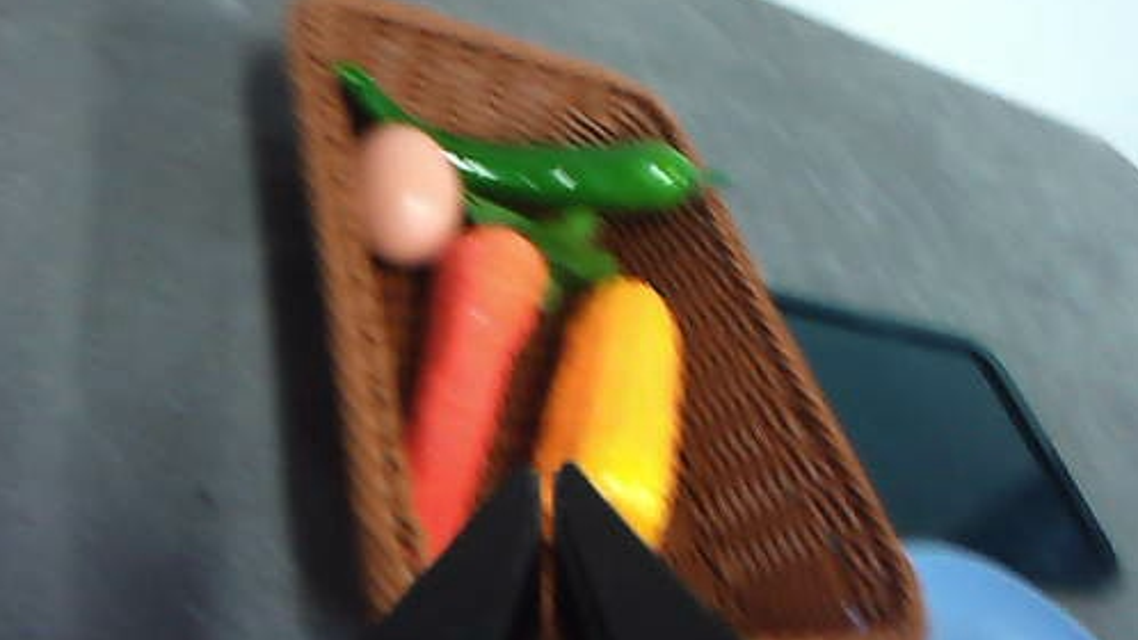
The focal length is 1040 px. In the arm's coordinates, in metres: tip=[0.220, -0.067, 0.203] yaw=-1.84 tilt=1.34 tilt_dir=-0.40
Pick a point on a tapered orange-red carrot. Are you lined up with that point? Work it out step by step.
Tapered orange-red carrot: pixel (469, 371)
Spot straight below the gripper: below the picture
Error right in the picture ≈ 0.042 m
Error up in the picture ≈ 0.174 m
Picture right, in the arm's axes = (cos(yaw), sin(yaw)) = (cos(-1.84), sin(-1.84)) = (-0.266, -0.964)
Picture up, in the arm's axes = (-sin(yaw), cos(yaw)) = (0.964, -0.266)
Move = error right × picture right + error up × picture up = 0.042 × (-0.266, -0.964) + 0.174 × (0.964, -0.266) = (0.157, -0.087) m
Target = tip + move = (0.220, -0.067) + (0.157, -0.087) = (0.377, -0.154) m
Distance to move = √(0.157² + (-0.087)²) = 0.179 m
Lined up (within 0.02 m)? 0.179 ≥ 0.02, so no
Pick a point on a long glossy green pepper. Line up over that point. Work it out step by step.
Long glossy green pepper: pixel (554, 168)
Spot straight below the gripper: below the picture
Error right in the picture ≈ 0.069 m
Error up in the picture ≈ 0.306 m
Picture right, in the arm's axes = (cos(yaw), sin(yaw)) = (cos(-1.84), sin(-1.84)) = (-0.266, -0.964)
Picture up, in the arm's axes = (-sin(yaw), cos(yaw)) = (0.964, -0.266)
Move = error right × picture right + error up × picture up = 0.069 × (-0.266, -0.964) + 0.306 × (0.964, -0.266) = (0.277, -0.148) m
Target = tip + move = (0.220, -0.067) + (0.277, -0.148) = (0.497, -0.215) m
Distance to move = √(0.277² + (-0.148)²) = 0.314 m
Lined up already (within 0.02 m)? 0.314 ≥ 0.02, so no
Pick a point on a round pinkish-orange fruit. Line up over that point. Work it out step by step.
Round pinkish-orange fruit: pixel (407, 193)
Spot straight below the gripper: below the picture
Error right in the picture ≈ 0.007 m
Error up in the picture ≈ 0.243 m
Picture right, in the arm's axes = (cos(yaw), sin(yaw)) = (cos(-1.84), sin(-1.84)) = (-0.266, -0.964)
Picture up, in the arm's axes = (-sin(yaw), cos(yaw)) = (0.964, -0.266)
Move = error right × picture right + error up × picture up = 0.007 × (-0.266, -0.964) + 0.243 × (0.964, -0.266) = (0.232, -0.071) m
Target = tip + move = (0.220, -0.067) + (0.232, -0.071) = (0.452, -0.138) m
Distance to move = √(0.232² + (-0.071)²) = 0.243 m
Lined up already (within 0.02 m)? 0.243 ≥ 0.02, so no
